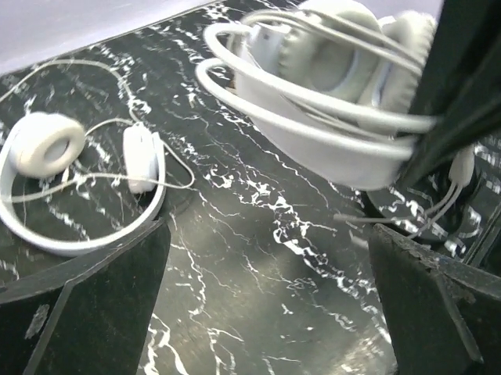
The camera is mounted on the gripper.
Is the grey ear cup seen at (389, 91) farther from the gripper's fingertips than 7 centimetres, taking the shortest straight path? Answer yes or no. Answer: Yes
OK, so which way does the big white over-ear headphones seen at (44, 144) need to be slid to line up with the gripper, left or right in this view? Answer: Right
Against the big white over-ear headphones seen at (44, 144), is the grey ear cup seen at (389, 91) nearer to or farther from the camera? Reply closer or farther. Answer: Closer
